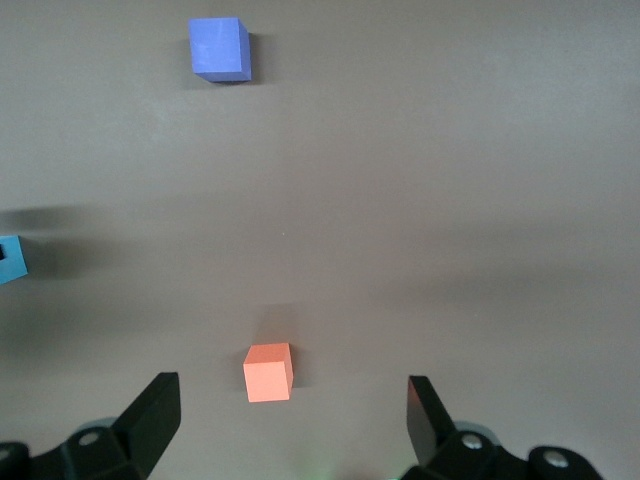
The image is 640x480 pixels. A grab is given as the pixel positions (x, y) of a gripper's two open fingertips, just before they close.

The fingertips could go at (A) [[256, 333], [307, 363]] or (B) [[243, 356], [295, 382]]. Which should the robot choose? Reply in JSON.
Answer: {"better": "B", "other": "slips"}

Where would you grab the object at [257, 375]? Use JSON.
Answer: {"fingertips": [[241, 375], [298, 368]]}

